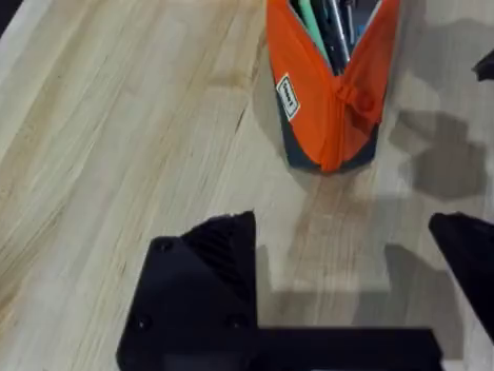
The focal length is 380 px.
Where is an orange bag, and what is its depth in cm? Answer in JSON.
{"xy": [331, 104], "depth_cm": 27.9}
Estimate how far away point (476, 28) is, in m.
0.381
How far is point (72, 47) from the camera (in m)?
0.435
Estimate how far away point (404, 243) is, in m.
0.318
